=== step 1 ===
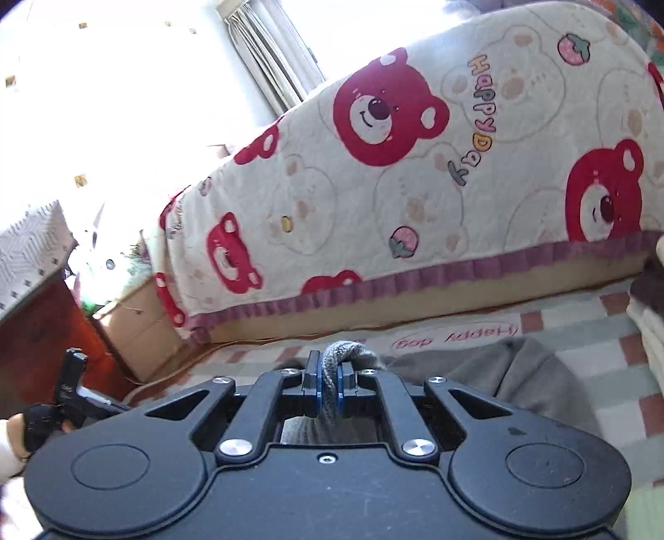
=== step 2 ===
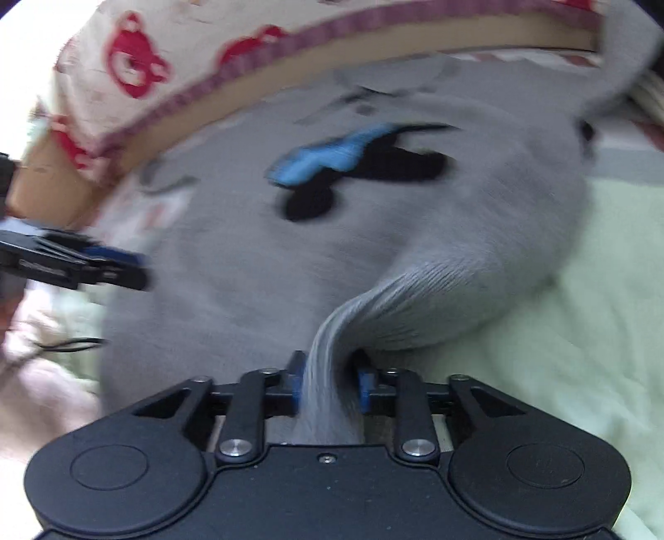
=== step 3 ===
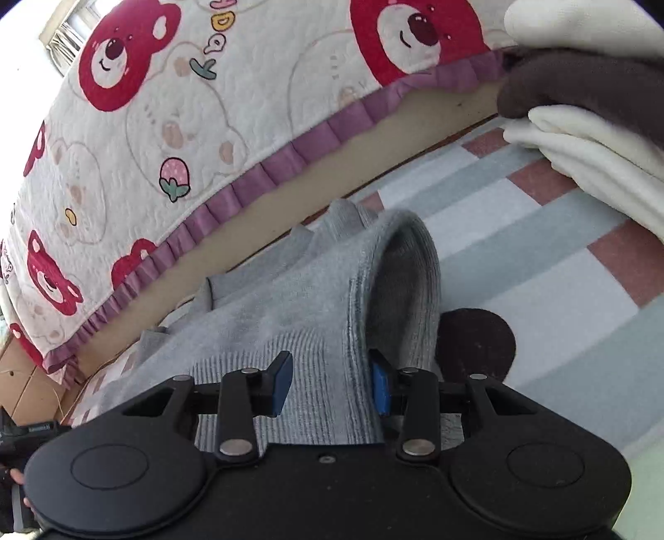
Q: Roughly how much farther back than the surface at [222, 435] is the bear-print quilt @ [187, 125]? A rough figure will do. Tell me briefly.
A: 326 mm.
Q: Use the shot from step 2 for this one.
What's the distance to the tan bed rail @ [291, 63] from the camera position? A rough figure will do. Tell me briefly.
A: I'd say 532 mm.
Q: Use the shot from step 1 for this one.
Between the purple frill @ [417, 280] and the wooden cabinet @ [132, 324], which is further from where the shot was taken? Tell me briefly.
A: The wooden cabinet is farther.
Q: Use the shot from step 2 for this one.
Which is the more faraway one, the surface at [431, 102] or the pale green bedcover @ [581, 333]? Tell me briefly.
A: My answer is the surface at [431, 102].
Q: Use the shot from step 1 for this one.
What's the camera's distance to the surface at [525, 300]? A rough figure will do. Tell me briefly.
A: The depth is 545 mm.
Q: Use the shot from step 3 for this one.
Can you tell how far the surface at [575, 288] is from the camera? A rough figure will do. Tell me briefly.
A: That's 150 mm.
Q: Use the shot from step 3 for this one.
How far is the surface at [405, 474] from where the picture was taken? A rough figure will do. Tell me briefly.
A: Depth: 50 mm.
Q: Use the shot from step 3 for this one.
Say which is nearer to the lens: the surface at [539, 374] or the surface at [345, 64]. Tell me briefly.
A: The surface at [539, 374], I think.
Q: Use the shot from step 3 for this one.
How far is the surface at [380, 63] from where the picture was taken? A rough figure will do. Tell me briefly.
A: I'd say 324 mm.
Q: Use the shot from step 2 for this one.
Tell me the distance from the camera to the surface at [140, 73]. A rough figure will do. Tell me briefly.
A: Estimated at 544 mm.
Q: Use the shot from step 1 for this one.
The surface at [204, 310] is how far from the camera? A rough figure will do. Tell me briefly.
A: Approximately 1035 mm.
